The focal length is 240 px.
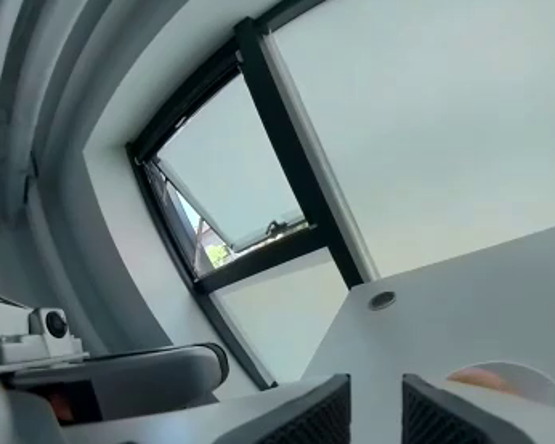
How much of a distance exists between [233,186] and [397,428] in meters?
1.31

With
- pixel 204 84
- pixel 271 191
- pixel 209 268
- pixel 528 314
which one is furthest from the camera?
pixel 209 268

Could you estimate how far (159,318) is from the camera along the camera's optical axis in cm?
121.0

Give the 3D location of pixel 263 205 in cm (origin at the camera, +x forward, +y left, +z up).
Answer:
(135.9, 7.4, 8.5)

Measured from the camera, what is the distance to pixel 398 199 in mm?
813

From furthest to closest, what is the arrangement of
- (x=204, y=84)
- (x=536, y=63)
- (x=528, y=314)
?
(x=204, y=84), (x=536, y=63), (x=528, y=314)

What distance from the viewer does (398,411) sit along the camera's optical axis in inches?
7.61

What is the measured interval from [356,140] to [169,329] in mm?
1241

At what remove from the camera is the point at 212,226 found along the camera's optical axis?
160.3 centimetres

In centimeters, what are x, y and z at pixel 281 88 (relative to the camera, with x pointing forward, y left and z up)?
(88.6, 1.0, 49.0)

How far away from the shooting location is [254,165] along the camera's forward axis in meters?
1.24

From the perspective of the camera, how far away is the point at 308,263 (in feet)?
3.47

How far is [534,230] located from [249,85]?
3.978 feet

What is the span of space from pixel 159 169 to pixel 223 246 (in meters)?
0.60

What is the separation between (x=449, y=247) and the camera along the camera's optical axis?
74.0 centimetres

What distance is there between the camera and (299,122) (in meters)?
0.90

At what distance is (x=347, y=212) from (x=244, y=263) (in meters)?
0.56

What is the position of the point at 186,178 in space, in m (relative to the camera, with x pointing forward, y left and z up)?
(1.490, 0.530, 0.251)

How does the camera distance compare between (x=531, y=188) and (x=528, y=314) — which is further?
(x=531, y=188)

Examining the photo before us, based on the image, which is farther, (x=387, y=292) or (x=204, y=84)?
(x=204, y=84)

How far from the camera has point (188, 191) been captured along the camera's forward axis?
1.54 m

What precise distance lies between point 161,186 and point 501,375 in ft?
5.36

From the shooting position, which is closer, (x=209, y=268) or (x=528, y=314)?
(x=528, y=314)
